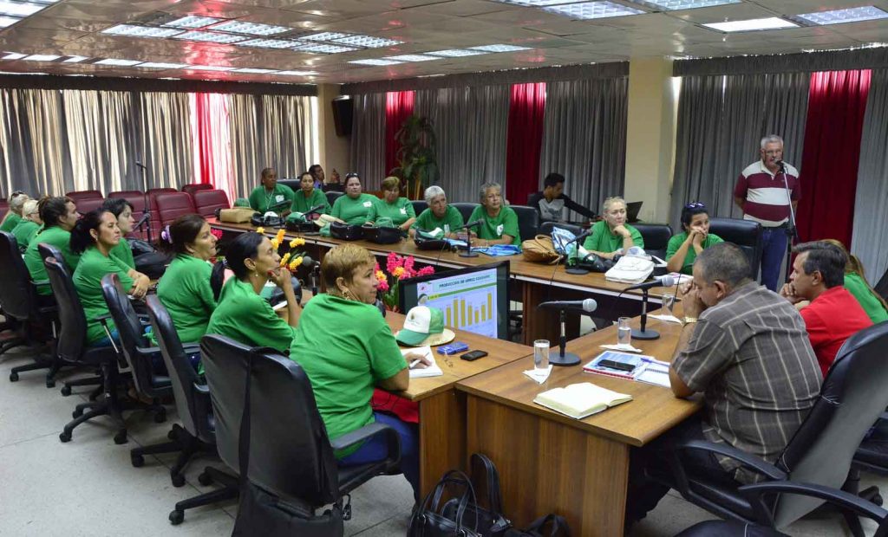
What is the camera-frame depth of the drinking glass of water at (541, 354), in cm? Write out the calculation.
Edges: (541, 339), (541, 369)
Physical span across the view ≈ 11.0 cm
Span in the image = 369 - 339 = 30 px
Focal length ≈ 670 px
Depth = focal length * physical span / span in the image = 670 * 11.0 / 30 = 245.7 cm
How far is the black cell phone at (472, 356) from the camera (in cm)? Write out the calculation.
Edges: (460, 359), (487, 352)
Physical span across the view ≈ 10.9 cm
Span in the image = sqrt((487 - 460)^2 + (359 - 352)^2) = 28 px
Depth = focal length * physical span / span in the image = 670 * 10.9 / 28 = 260.8 cm
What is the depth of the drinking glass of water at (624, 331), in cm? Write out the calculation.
Edges: (624, 317), (624, 345)
Physical span across the view ≈ 11.7 cm
Span in the image = 345 - 317 = 28 px
Depth = focal length * physical span / span in the image = 670 * 11.7 / 28 = 280.0 cm
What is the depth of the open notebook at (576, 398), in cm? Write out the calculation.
Edges: (533, 401), (631, 397)
Physical span across the view ≈ 31.7 cm
Span in the image = sqrt((631 - 533)^2 + (401 - 397)^2) = 98 px
Depth = focal length * physical span / span in the image = 670 * 31.7 / 98 = 216.7 cm
